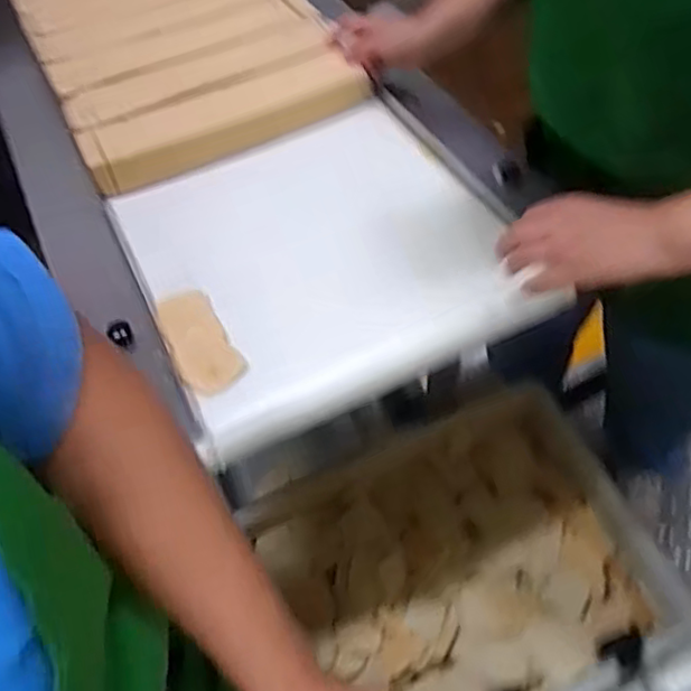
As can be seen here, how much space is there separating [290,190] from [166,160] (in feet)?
0.529

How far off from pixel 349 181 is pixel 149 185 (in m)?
0.252

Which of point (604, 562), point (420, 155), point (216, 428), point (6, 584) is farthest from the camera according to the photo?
point (604, 562)

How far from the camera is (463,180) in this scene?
84.7 cm

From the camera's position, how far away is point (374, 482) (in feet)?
3.732

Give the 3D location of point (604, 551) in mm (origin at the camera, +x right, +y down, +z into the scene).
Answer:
(377, 296, 1078)

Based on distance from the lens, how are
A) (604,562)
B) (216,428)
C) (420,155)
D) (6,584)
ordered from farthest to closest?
(604,562)
(420,155)
(216,428)
(6,584)

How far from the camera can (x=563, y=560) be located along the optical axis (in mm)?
1071

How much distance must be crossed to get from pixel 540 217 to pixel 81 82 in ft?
2.094

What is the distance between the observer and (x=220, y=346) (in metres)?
0.678

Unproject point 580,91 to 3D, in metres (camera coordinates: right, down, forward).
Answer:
(0.258, -0.280, 0.743)

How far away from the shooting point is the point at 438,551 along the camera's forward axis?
1.105 m

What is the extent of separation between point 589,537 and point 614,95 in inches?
26.06

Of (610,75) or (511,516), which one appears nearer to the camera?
(610,75)

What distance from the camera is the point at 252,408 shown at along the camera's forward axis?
67.5 cm

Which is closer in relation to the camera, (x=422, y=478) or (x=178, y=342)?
(x=178, y=342)

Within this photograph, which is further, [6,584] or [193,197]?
[193,197]

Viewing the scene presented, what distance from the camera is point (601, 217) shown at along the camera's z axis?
0.599 metres

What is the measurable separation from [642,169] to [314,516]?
666 mm

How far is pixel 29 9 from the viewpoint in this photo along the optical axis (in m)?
0.989

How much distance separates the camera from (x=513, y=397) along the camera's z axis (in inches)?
46.96

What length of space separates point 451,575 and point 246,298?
0.528 metres

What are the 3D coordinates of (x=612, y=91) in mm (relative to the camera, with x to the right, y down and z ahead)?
(282, -270, 718)
